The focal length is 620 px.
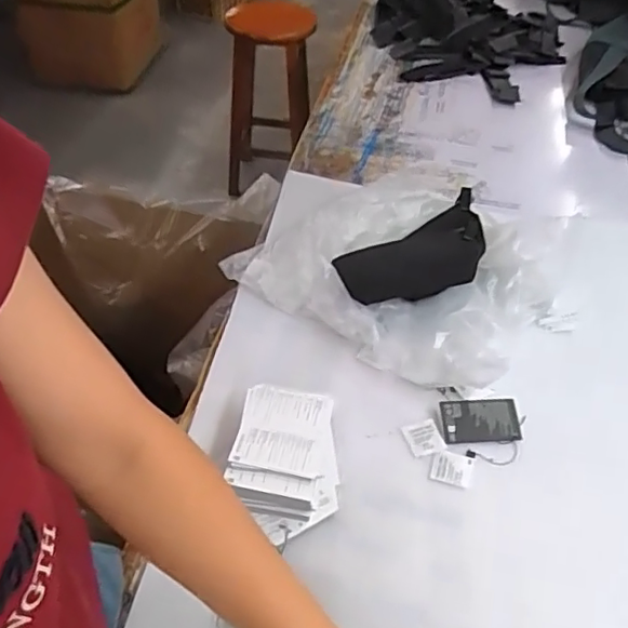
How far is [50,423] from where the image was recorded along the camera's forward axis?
1.111 ft

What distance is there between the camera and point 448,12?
150.2 centimetres

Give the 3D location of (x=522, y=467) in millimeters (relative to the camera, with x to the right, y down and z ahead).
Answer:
(249, 183, 745)

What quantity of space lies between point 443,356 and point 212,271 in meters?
0.652

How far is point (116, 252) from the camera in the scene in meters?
1.253

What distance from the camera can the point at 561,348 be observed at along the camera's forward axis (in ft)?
2.697

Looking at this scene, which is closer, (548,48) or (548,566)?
(548,566)

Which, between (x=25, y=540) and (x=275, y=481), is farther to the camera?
(x=275, y=481)

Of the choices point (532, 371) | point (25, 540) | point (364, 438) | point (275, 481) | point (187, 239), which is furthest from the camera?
point (187, 239)

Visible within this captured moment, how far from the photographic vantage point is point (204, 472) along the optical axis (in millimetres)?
392

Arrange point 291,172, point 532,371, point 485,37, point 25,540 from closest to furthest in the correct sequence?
point 25,540
point 532,371
point 291,172
point 485,37

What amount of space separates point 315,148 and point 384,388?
21.52 inches

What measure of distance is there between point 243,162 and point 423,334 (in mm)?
1707

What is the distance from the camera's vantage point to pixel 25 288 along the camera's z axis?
0.987 feet

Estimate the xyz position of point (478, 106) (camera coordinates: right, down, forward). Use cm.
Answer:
(33.6, -42.5, 127.8)

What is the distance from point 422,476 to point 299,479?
0.459 feet

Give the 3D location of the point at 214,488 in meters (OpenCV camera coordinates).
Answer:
(-0.062, 0.109, 0.391)

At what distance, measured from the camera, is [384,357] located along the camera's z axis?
759mm

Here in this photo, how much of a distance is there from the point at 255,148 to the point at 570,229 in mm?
1613

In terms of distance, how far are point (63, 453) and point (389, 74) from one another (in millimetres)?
1229

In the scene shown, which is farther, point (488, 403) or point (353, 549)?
point (488, 403)

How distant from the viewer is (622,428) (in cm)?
77.8

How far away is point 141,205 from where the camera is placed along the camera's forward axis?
1223mm
